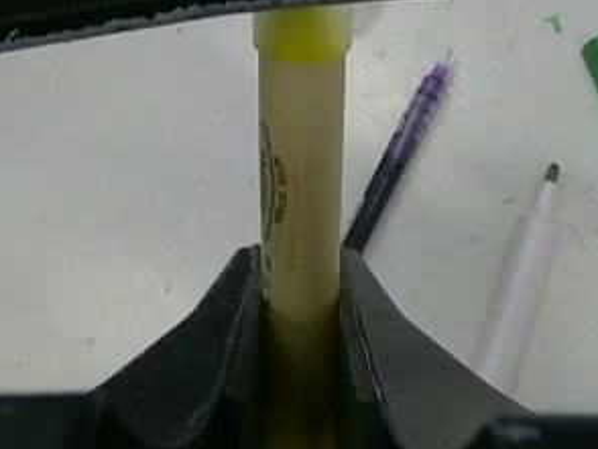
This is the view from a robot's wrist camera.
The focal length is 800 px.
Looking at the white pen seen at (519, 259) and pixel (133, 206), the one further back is pixel (133, 206).
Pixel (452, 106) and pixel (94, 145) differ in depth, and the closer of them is pixel (452, 106).
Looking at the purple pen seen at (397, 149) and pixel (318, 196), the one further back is the purple pen seen at (397, 149).
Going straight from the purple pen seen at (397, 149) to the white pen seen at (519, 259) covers 2.3 inches.
